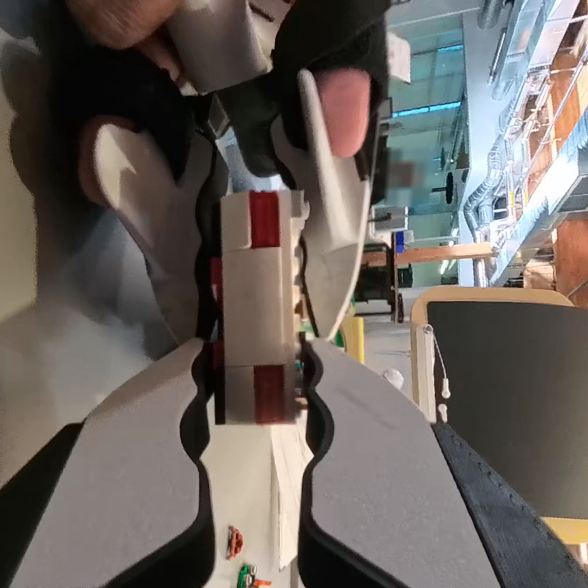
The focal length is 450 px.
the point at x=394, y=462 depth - 8.1 cm
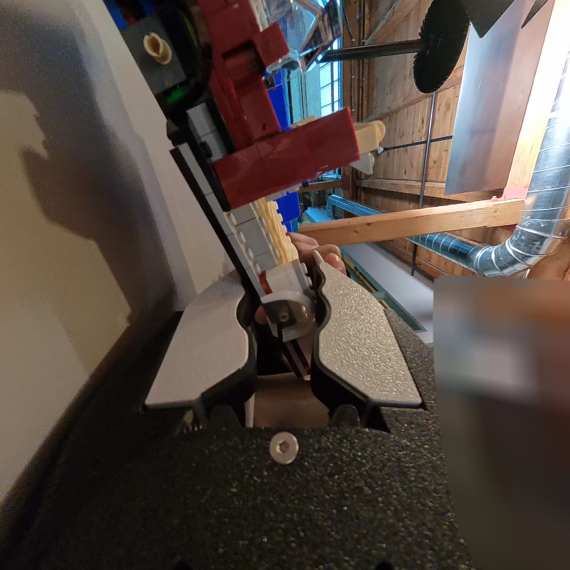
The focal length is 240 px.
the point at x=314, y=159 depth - 7.7 cm
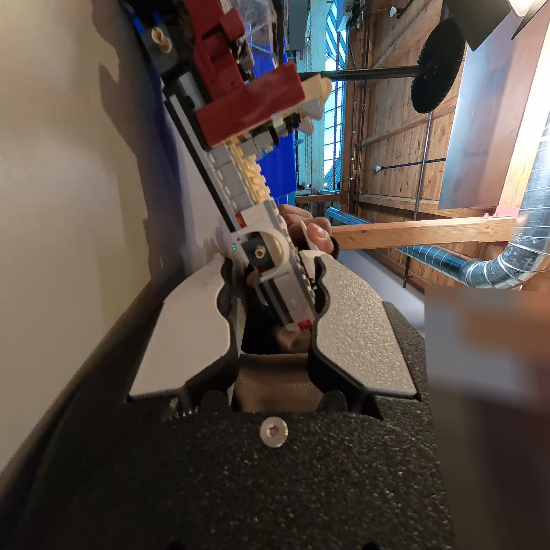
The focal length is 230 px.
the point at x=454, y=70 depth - 118.7 cm
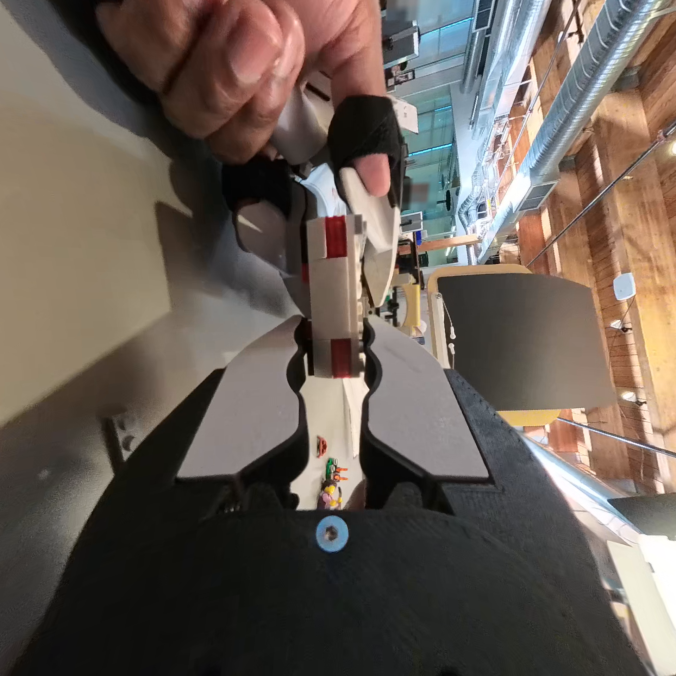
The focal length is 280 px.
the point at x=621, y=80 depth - 294.0 cm
